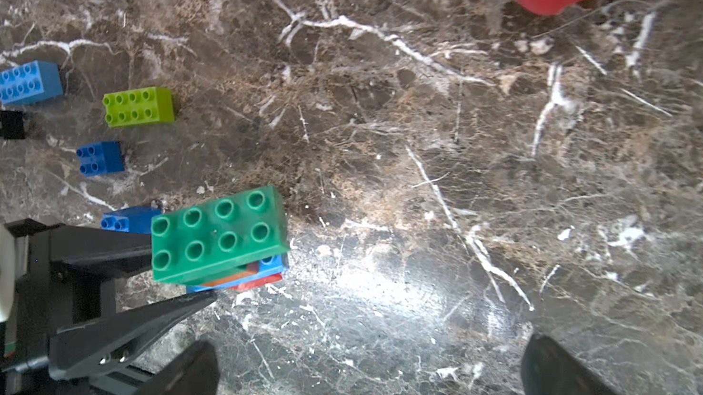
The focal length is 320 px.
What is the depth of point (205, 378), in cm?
8.7
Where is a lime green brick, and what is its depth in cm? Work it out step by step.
Pixel: (138, 106)
Edge pixels: (105, 110), (174, 103)
Apparent span = √((174 − 105)² + (110 − 103)²) = 69 px
Physical span ≈ 7.0 cm
Depth = focal length × physical span / apparent span = 320 × 7.0 / 69 = 32.5 cm
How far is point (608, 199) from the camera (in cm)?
26.4
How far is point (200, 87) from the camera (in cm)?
32.9
